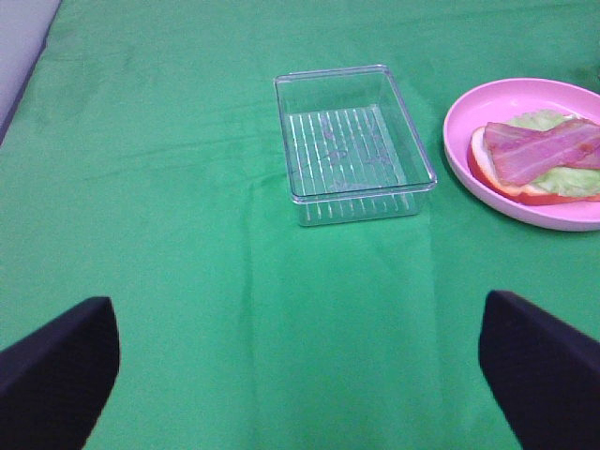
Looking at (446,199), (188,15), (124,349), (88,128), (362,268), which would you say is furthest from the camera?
(188,15)

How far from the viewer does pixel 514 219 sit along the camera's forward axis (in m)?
0.448

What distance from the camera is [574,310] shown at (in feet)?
1.269

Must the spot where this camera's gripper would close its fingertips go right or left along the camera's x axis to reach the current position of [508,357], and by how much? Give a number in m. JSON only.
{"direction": "right", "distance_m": 0.049}

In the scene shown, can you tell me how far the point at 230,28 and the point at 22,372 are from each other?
0.673 meters

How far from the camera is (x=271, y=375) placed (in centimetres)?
35.7

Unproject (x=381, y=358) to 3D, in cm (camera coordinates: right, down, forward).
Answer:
(6.5, 12.1, 36.4)

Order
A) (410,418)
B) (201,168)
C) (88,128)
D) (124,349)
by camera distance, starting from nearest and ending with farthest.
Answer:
(410,418) → (124,349) → (201,168) → (88,128)

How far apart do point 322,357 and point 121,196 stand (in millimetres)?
264

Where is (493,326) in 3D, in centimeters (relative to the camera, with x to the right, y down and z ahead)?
(4.8, 3.0, 11.5)

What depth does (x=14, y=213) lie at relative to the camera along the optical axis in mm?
467

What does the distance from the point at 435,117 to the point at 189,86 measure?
0.309 meters

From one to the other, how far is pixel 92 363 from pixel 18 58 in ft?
2.118

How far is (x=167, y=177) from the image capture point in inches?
19.49

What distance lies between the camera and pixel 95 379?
0.108m

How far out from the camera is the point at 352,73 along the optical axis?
53.3cm

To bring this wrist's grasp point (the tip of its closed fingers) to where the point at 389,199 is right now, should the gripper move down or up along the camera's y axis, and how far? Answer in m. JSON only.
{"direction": "up", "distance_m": 0.037}

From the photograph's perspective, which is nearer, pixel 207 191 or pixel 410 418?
pixel 410 418

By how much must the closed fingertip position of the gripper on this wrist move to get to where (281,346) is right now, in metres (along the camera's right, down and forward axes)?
(-0.013, 0.082, 0.251)

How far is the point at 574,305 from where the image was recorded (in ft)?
1.279

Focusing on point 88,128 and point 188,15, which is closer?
point 88,128

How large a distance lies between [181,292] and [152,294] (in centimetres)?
2.5

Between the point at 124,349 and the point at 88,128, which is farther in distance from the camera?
the point at 88,128

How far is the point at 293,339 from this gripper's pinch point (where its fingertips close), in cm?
26.6

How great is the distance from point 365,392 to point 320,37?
0.494 metres

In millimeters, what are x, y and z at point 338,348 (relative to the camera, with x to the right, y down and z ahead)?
(32, 115, 370)

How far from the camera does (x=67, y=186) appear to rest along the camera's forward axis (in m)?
0.490
